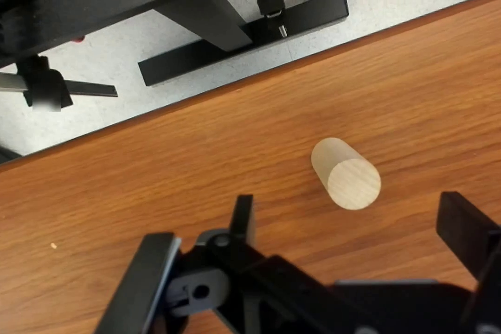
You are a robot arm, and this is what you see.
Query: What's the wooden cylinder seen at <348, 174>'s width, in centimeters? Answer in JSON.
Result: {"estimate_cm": 3.0}
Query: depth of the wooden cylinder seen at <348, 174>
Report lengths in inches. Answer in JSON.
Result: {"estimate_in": 8.2}
